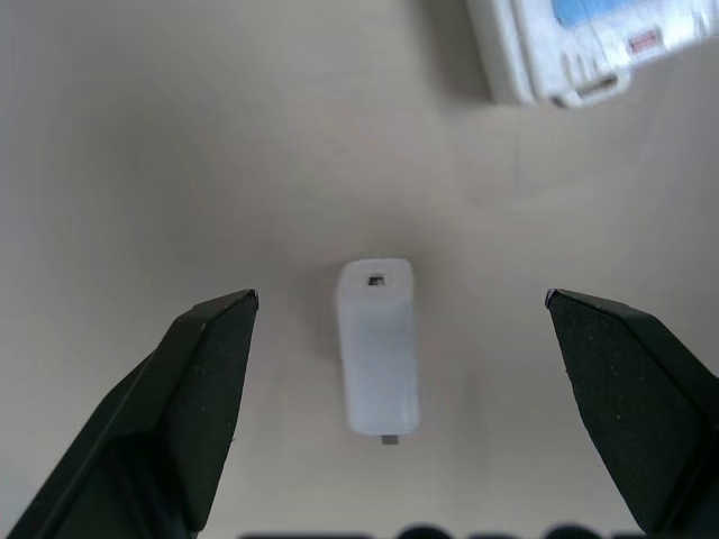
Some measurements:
the white charger at pixel (379, 349) depth value (centimetres)	13.2
camera-to-surface at (608, 317) distance (centimetres)	8.0
lens-to-surface at (358, 285) distance (centimetres)	13.5
distance camera to the surface at (218, 430) (centimetres)	7.7
camera range to the surface at (635, 382) (centimetres)	7.2
dist the white charger at pixel (379, 349) to the surface at (328, 265) (centimetres)	3.5
